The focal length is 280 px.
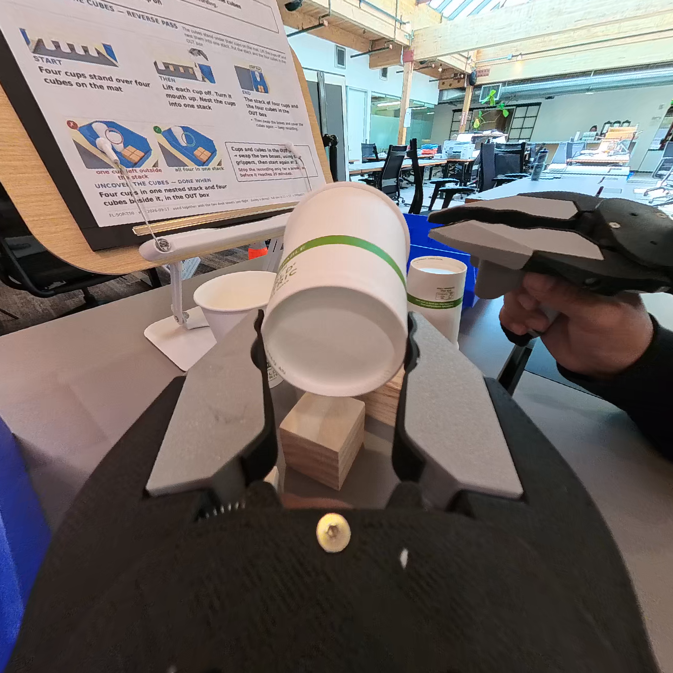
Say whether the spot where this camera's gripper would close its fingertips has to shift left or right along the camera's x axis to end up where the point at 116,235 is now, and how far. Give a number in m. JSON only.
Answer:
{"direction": "left", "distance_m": 0.191}

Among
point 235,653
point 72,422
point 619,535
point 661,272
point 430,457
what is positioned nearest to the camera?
point 235,653

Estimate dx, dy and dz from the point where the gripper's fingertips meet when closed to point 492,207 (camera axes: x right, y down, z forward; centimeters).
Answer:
(11.0, -7.6, 4.7)

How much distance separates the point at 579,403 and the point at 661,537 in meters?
0.123

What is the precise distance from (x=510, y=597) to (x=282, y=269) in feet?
0.388

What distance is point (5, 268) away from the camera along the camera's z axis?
136.0cm

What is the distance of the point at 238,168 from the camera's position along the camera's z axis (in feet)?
1.046

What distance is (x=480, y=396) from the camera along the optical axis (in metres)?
0.083

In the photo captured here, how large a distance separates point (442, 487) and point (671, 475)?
0.999 ft

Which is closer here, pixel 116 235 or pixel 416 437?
pixel 416 437

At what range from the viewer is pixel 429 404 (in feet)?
0.263

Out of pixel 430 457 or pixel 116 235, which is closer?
pixel 430 457

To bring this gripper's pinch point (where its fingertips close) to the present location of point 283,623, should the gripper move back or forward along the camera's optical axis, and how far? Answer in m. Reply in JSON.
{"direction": "back", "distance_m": 0.112}

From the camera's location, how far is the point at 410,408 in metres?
0.079

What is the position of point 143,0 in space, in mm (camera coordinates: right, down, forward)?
(-176, -306, 257)

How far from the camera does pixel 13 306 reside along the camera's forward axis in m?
2.148

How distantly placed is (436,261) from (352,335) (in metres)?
0.273

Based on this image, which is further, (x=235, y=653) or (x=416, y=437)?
(x=416, y=437)

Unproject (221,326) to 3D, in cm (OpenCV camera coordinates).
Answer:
(-10.5, -0.9, 25.6)

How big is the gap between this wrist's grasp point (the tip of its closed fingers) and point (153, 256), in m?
0.207

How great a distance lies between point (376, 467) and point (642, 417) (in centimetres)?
23.2

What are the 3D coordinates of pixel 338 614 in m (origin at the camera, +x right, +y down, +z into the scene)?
(0.000, 0.040, 0.041)

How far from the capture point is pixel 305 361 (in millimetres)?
122

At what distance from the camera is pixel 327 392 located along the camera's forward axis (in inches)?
5.05

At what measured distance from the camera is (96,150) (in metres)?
0.237

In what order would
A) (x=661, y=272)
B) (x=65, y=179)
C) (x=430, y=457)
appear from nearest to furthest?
(x=430, y=457)
(x=661, y=272)
(x=65, y=179)

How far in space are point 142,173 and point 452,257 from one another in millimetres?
366
